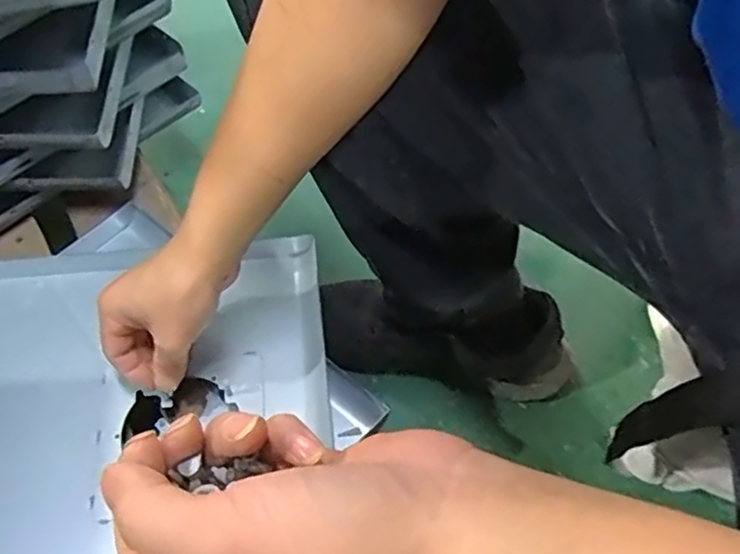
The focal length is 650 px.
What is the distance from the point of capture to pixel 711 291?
39.0 centimetres

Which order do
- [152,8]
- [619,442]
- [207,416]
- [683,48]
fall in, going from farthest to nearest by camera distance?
1. [152,8]
2. [207,416]
3. [619,442]
4. [683,48]

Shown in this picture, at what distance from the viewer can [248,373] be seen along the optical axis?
0.51 metres

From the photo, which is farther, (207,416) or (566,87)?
(207,416)

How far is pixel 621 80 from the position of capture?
0.40 m

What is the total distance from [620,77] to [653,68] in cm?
1.8

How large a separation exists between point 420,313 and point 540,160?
195 mm

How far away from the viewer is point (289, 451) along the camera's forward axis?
225 mm

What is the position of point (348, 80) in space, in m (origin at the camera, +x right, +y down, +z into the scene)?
(-0.013, -0.103, 0.358)

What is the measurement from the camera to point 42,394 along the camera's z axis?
496 mm

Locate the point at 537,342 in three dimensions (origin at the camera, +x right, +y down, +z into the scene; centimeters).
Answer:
(14.8, 6.1, 59.7)

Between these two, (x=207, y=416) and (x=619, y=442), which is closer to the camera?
(x=619, y=442)

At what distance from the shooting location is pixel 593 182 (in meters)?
0.42

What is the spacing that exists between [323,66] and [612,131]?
0.18 meters

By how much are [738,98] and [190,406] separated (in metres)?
0.41

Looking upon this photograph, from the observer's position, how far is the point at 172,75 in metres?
0.66

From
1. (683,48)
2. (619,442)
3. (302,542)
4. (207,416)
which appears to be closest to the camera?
(302,542)

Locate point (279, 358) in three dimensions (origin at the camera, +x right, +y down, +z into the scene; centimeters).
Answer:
(-7.5, 6.7, 51.9)

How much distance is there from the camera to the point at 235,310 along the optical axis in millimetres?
550

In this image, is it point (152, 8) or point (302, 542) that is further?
point (152, 8)

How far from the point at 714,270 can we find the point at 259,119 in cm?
27.0

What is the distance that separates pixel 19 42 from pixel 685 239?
0.51 metres

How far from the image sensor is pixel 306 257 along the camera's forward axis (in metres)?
0.57
